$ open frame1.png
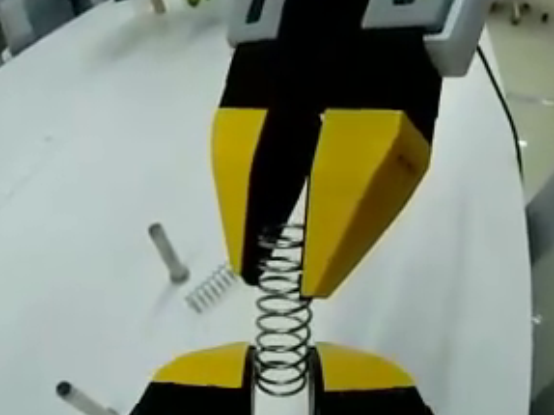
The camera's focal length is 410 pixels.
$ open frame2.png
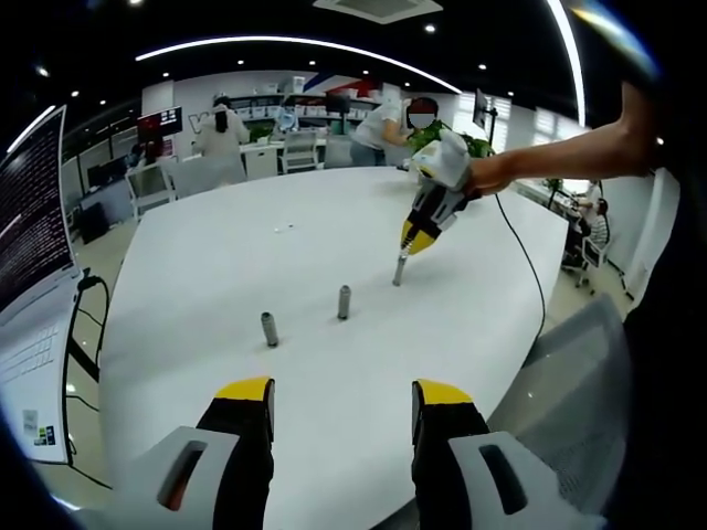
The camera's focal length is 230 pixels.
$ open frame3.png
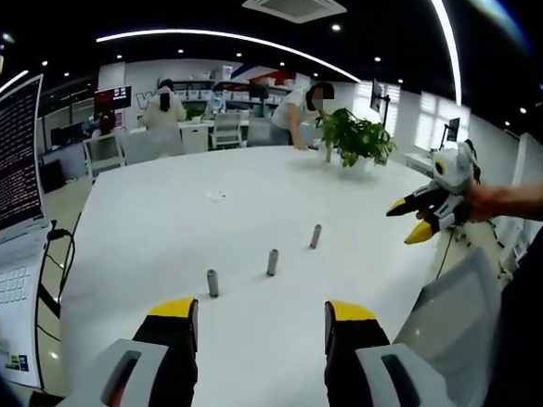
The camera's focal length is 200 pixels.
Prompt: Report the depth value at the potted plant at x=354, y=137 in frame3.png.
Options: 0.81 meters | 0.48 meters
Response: 0.81 meters

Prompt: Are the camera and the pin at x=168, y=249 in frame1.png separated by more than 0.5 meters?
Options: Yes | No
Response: No

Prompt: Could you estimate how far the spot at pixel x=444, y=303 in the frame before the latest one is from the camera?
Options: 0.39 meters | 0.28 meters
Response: 0.39 meters

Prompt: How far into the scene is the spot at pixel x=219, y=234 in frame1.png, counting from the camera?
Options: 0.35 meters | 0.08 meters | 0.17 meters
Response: 0.35 meters

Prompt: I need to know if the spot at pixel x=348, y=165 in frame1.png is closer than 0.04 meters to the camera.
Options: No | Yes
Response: No

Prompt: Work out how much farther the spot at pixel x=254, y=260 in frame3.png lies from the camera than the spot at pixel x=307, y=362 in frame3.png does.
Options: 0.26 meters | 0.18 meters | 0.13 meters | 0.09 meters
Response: 0.18 meters

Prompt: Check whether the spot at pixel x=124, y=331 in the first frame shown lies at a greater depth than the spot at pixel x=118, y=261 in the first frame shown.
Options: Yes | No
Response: No

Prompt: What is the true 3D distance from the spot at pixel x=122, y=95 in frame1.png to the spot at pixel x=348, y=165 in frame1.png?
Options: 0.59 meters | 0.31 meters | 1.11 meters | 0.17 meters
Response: 0.59 meters

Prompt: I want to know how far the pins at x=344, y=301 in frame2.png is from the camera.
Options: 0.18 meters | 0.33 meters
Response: 0.33 meters

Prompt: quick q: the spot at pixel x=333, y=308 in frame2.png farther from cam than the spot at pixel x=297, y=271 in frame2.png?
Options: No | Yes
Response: No

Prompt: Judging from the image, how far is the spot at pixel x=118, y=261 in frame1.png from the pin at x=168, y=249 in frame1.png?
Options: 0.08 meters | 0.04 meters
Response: 0.08 meters

